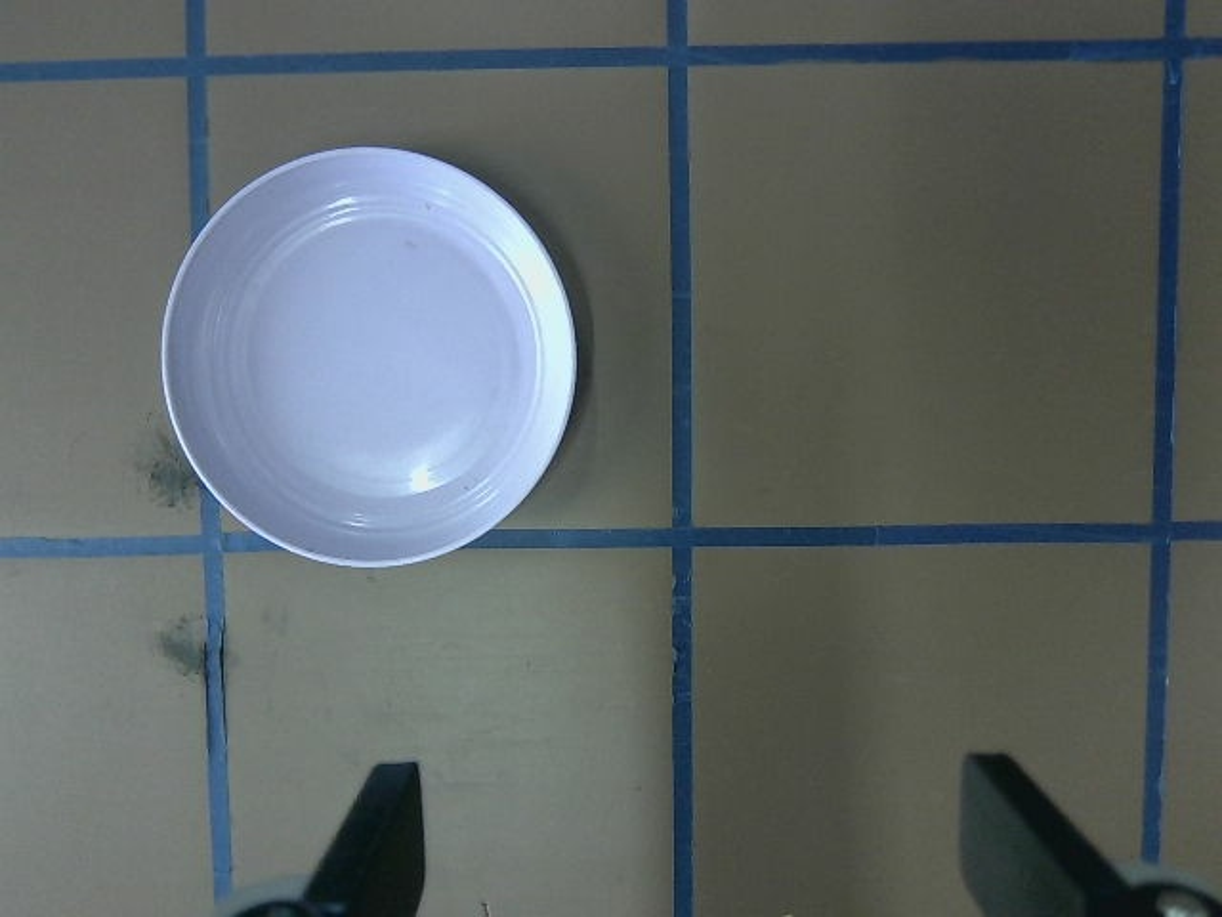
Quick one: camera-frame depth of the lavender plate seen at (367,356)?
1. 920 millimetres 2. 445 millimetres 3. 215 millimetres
2.
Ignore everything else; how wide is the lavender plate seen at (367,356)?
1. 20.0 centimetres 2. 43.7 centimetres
1.
